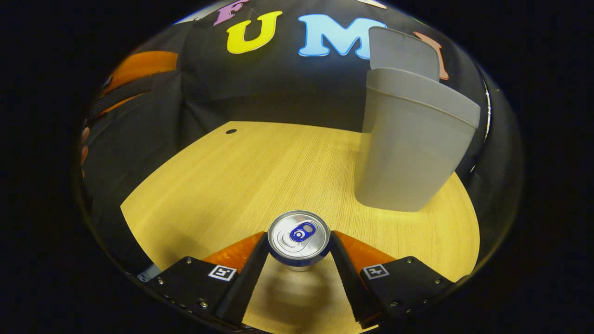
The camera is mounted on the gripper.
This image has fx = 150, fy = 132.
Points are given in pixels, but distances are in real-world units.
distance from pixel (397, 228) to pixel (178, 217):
0.48 m
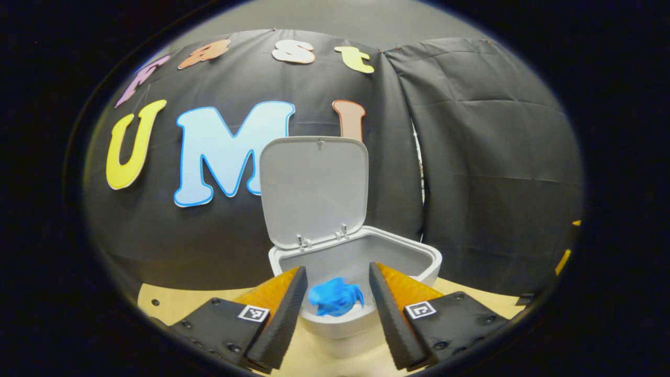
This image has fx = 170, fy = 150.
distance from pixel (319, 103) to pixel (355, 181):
0.40 m
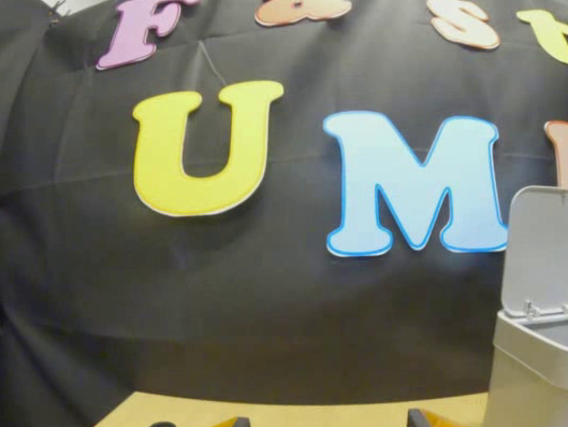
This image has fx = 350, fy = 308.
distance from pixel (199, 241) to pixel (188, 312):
0.17 m
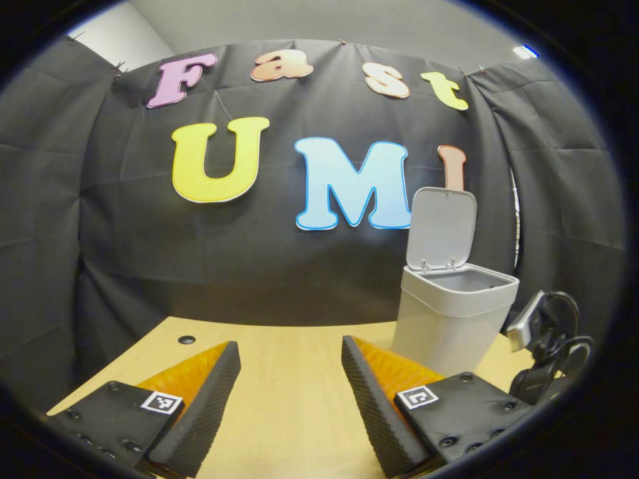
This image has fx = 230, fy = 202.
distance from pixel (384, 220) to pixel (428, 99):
0.66 m
